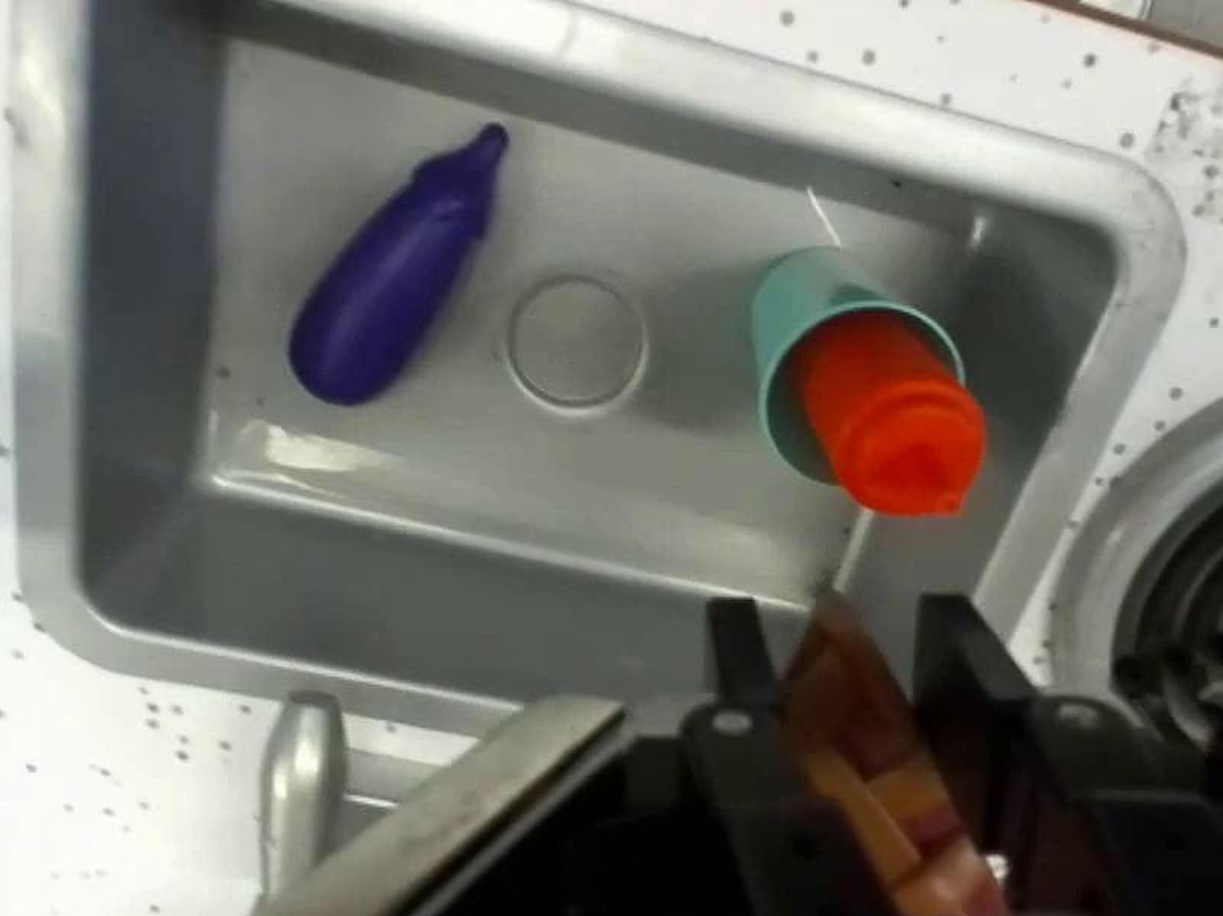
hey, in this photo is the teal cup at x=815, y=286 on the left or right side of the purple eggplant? right
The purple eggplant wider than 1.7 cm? Yes
